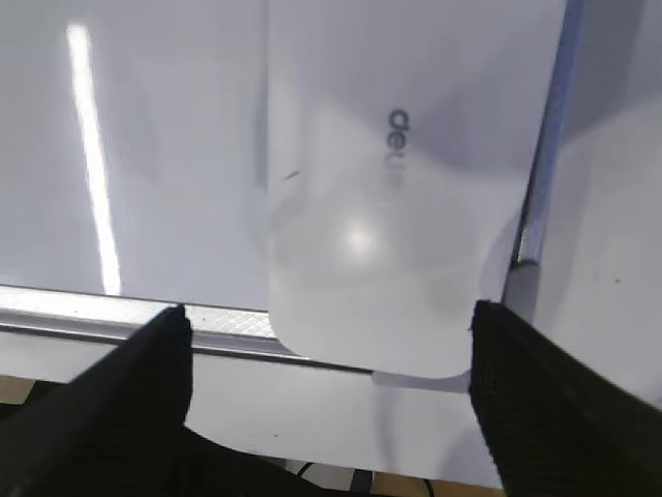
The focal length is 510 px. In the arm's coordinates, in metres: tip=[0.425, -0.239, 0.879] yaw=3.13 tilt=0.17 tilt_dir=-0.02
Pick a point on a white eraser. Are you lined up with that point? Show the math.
White eraser: pixel (397, 185)
Spot straight below the gripper: (339, 292)
Offset right in the picture: about 0.015 m
Offset up in the picture: about 0.032 m
Picture right, in the arm's axes = (cos(yaw), sin(yaw)) = (cos(3.13), sin(3.13)) = (-1.000, 0.012)
Picture up, in the arm's axes = (-sin(yaw), cos(yaw)) = (-0.012, -1.000)
Move = offset right * picture right + offset up * picture up = 0.015 * (-1.000, 0.012) + 0.032 * (-0.012, -1.000) = (-0.015, -0.032) m
New position = tip + move = (0.425, -0.239) + (-0.015, -0.032) = (0.410, -0.271) m
Length of the move = sqrt((-0.015)^2 + (-0.032)^2) = 0.035 m
Lined up (within 0.02 m)? 0.035 >= 0.02, so no
